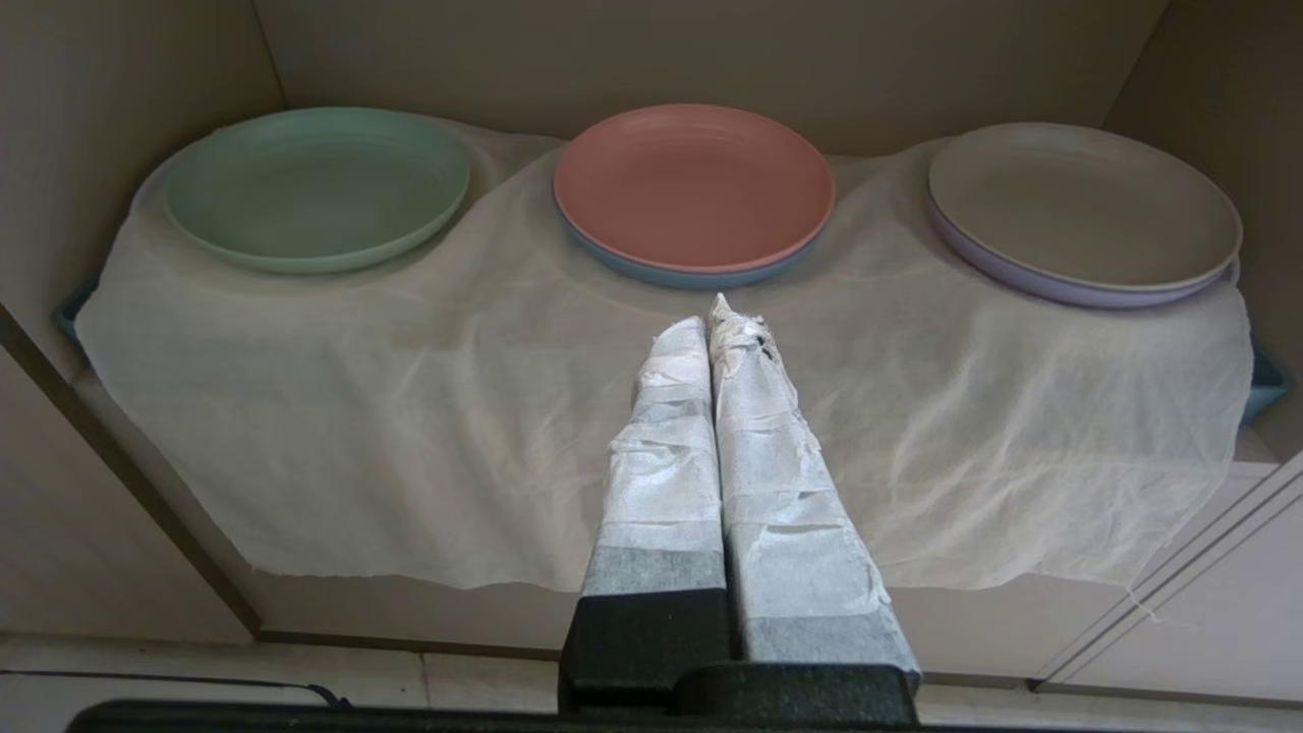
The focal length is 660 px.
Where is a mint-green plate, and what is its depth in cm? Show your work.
Location: (314, 189)
Endpoints: (166, 190), (465, 190)
Apparent size = 465 - 166 = 299 px
True size ≈ 20.1 cm
Distance from the camera = focal length × true size / apparent size = 660 × 20.1 / 299 = 44.4 cm
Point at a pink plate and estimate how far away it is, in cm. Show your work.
Location: (694, 184)
Endpoints: (555, 188), (834, 188)
Apparent size = 834 - 555 = 279 px
True size ≈ 19.2 cm
Distance from the camera = focal length × true size / apparent size = 660 × 19.2 / 279 = 45.4 cm
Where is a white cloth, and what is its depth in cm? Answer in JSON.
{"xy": [382, 408], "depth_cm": 40.8}
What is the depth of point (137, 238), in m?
0.41
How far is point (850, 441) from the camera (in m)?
0.42
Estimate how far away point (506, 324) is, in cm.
40.6
